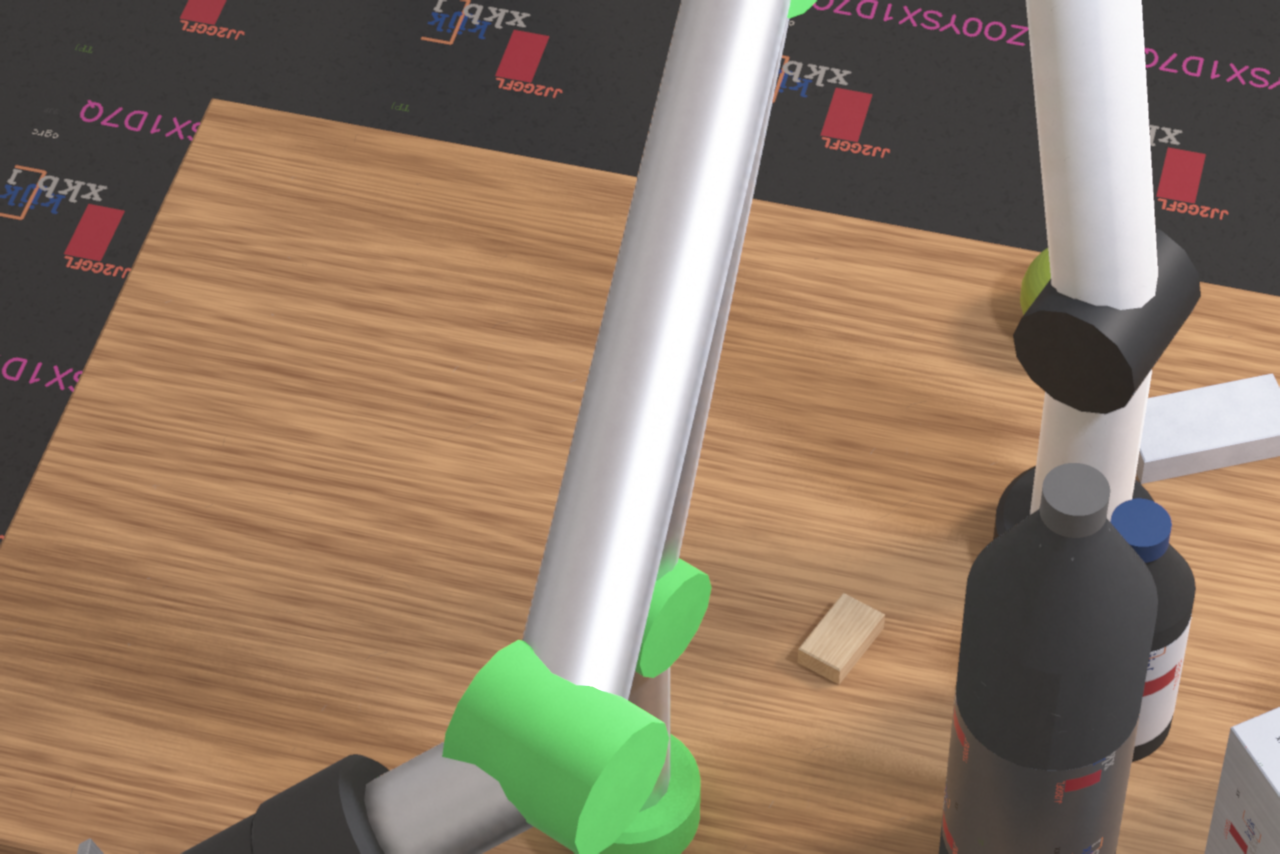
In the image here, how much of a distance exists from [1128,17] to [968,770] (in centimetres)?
36.5

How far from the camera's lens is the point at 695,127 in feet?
4.639

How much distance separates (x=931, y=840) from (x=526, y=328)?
0.410 meters

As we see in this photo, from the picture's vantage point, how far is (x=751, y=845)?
72.62 inches

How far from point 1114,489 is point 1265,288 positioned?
132.5 cm

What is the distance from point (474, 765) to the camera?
1.304 metres

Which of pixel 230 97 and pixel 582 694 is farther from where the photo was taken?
pixel 230 97

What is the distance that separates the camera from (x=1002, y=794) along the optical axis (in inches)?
67.40

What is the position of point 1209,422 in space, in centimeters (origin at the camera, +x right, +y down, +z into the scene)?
(31.5, -0.2, 199.4)

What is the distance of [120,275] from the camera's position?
3180 millimetres

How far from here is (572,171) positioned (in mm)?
2148

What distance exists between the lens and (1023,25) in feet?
11.064

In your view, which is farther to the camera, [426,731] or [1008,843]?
[426,731]

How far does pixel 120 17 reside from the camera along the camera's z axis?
3.388 m

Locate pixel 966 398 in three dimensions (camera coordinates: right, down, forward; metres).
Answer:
(0.184, -0.016, 2.034)

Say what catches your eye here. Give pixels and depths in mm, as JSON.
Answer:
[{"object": "box", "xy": [1210, 428], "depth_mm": 1992}, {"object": "block", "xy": [841, 638], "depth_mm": 1910}]

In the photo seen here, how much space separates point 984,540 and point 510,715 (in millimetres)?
714

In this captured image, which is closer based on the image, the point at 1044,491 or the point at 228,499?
the point at 1044,491
